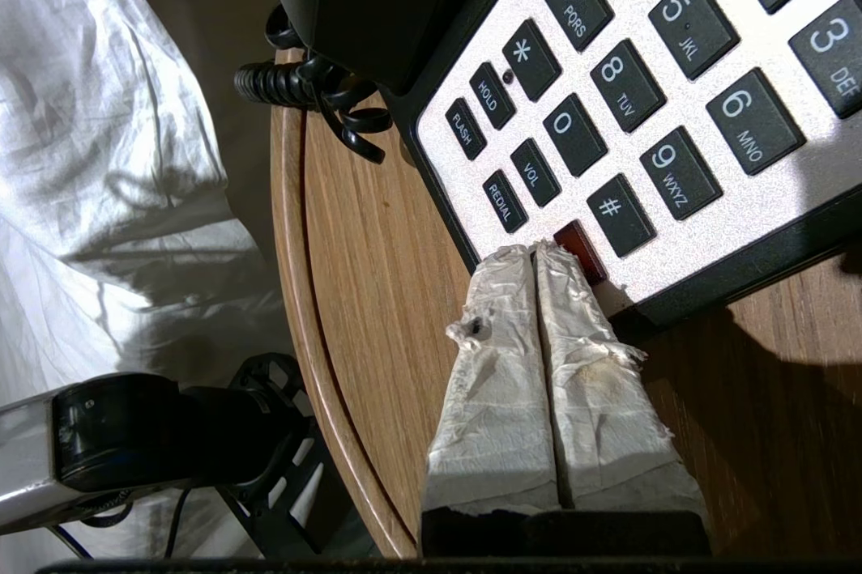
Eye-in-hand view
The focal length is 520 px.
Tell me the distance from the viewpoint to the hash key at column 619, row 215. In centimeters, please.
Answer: 10.6 cm.
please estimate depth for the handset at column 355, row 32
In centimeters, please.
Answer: 12.7 cm.
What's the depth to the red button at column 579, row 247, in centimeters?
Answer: 11.6 cm.
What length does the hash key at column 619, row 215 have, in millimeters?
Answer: 15 mm.
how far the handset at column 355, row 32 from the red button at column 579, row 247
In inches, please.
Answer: 3.0 in.
